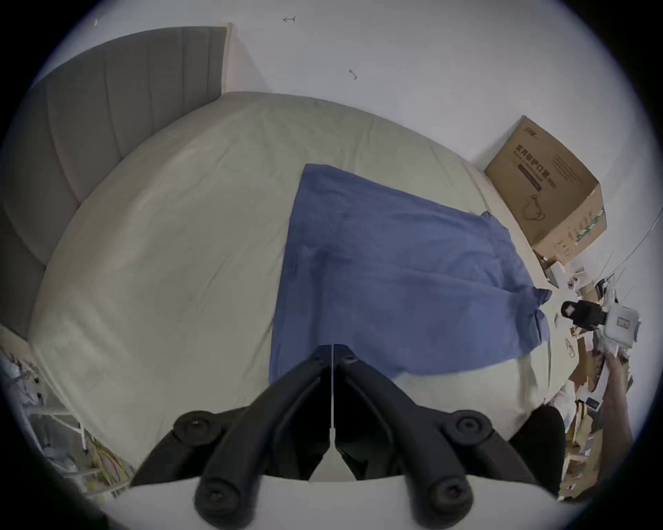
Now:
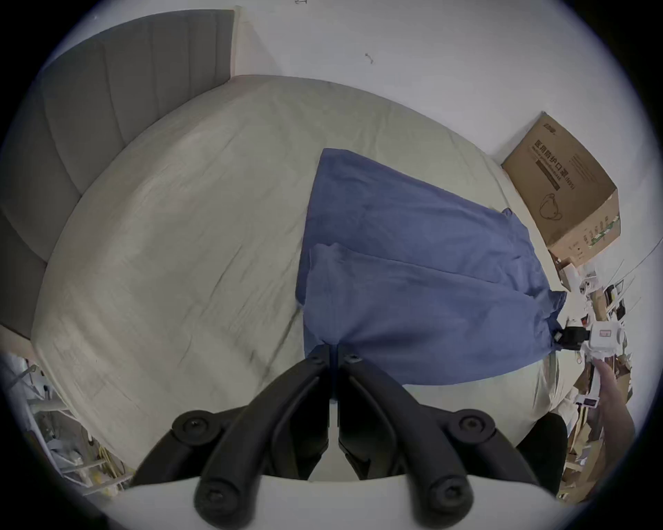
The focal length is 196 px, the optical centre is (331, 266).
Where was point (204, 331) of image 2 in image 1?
[197, 327]
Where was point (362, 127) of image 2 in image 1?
[344, 142]
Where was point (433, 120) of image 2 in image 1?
[414, 132]
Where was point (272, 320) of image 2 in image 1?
[259, 316]
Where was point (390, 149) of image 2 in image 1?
[370, 163]
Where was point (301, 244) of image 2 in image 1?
[284, 250]
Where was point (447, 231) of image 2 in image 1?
[423, 235]
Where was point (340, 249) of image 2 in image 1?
[321, 254]
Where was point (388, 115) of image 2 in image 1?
[369, 129]
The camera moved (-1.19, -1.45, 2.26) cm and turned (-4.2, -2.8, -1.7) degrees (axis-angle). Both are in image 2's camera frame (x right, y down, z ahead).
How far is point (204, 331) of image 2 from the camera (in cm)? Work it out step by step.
In image 1: (197, 327)
Lens distortion: too large to triangulate
Depth by eye ≈ 14.9 cm
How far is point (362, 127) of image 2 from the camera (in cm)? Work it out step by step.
In image 1: (344, 142)
Lens distortion: too large to triangulate
Depth by eye ≈ 39.5 cm
